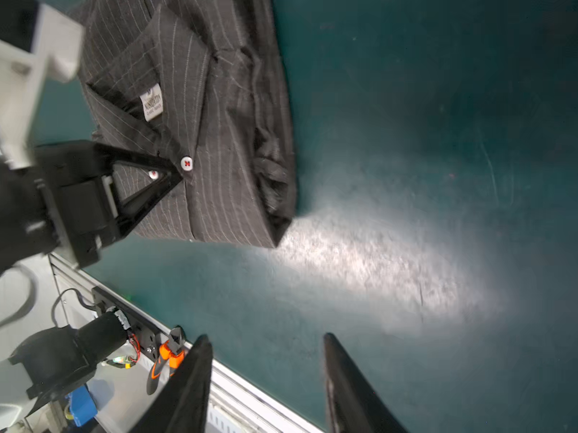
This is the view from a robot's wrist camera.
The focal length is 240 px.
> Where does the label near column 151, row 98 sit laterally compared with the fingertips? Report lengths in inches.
The left/right displacement of the label near column 151, row 98 relative to the tool tip is 3.8in to the left.
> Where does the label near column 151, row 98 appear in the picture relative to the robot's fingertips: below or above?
In the picture, the label near column 151, row 98 is above the robot's fingertips.
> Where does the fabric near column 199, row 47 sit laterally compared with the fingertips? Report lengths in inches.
The left/right displacement of the fabric near column 199, row 47 relative to the tool tip is 1.6in to the left.
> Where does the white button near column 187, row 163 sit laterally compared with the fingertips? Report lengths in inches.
The left/right displacement of the white button near column 187, row 163 relative to the tool tip is 2.3in to the left.
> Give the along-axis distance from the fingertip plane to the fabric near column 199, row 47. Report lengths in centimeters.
The along-axis distance from the fingertips to the fabric near column 199, row 47 works out to 14.6cm.
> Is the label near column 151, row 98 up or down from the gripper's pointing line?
For pointing at the label near column 151, row 98, the required vertical shift in the gripper frame is up.
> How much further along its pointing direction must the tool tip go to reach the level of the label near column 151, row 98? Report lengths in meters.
The along-axis distance from the fingertips to the label near column 151, row 98 works out to 0.186m.
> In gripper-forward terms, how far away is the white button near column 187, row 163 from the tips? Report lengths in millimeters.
Ignoring sideways offset, the white button near column 187, row 163 is ahead of the fingertips along the tool axis by 144mm.
